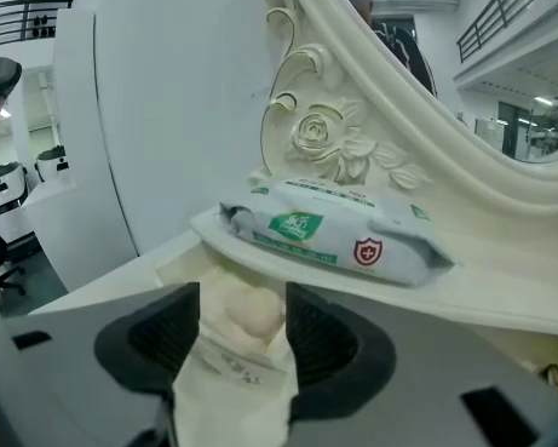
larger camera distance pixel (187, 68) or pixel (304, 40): Pixel (187, 68).
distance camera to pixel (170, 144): 40.9cm.
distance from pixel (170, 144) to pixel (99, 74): 89.9cm.
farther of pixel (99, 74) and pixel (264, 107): Pixel (99, 74).
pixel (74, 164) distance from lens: 61.7cm.
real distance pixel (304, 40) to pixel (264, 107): 11.8cm.
